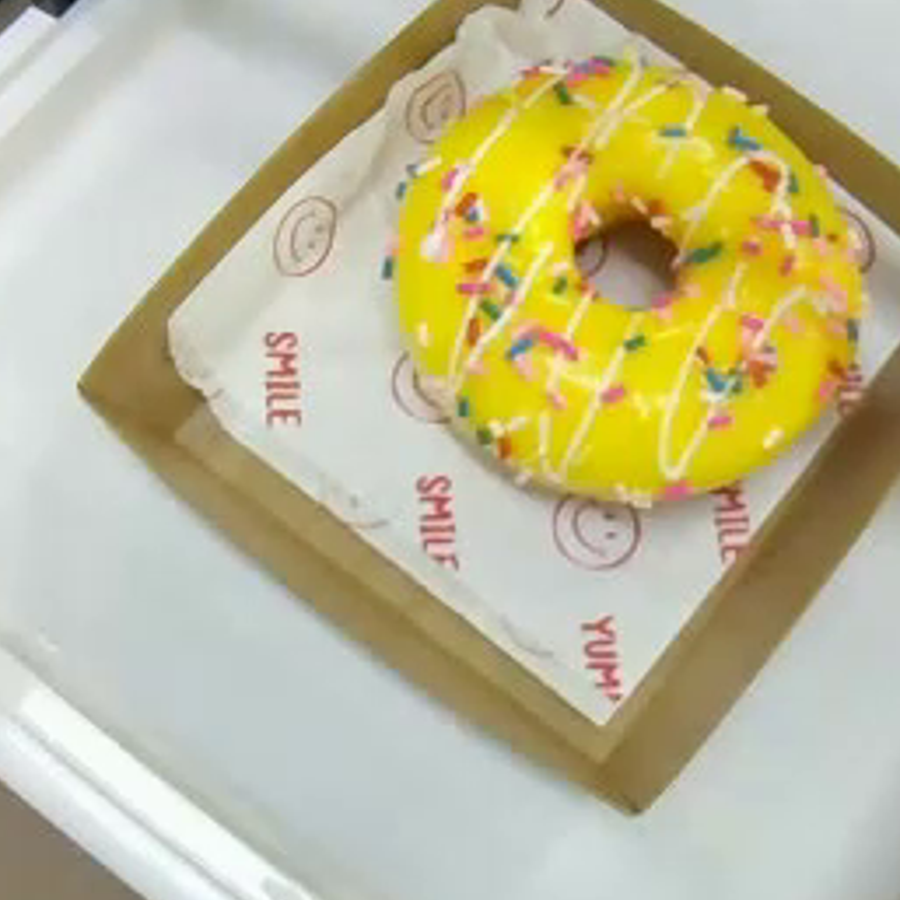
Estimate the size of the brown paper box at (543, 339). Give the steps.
Physical span ~ 13.4 cm
Edge pixels: (285, 146), (837, 559)
Apparent span = sqrt((837 - 285)**2 + (559 - 146)**2) = 689 px
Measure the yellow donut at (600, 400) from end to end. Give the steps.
Physical span ~ 8.9 cm
Edge pixels: (460, 120), (782, 442)
Apparent span = sqrt((782 - 460)**2 + (442 - 120)**2) = 455 px
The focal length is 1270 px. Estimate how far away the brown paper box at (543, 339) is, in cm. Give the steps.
Distance from the camera = focal length * physical span / apparent span = 1270 * 13.4 / 689 = 24.7 cm
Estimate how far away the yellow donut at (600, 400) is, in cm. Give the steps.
Distance from the camera = focal length * physical span / apparent span = 1270 * 8.9 / 455 = 24.8 cm
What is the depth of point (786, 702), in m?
0.248
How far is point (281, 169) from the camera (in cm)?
23.2
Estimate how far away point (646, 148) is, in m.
0.236
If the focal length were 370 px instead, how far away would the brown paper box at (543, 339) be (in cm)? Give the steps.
Distance from the camera = focal length * physical span / apparent span = 370 * 13.4 / 689 = 7.2 cm
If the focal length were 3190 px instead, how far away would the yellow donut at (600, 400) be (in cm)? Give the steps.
Distance from the camera = focal length * physical span / apparent span = 3190 * 8.9 / 455 = 62.4 cm
